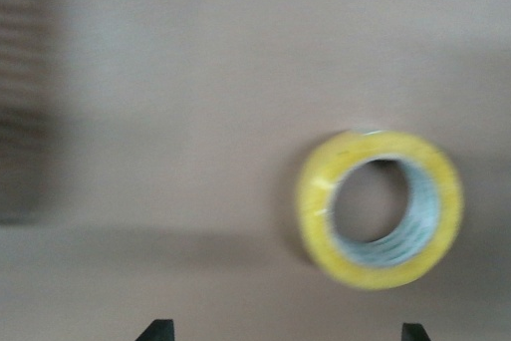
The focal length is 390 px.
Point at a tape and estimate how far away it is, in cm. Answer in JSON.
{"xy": [387, 262], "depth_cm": 27.6}
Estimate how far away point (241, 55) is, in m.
0.27
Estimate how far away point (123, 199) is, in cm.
27.5
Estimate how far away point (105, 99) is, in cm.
25.8
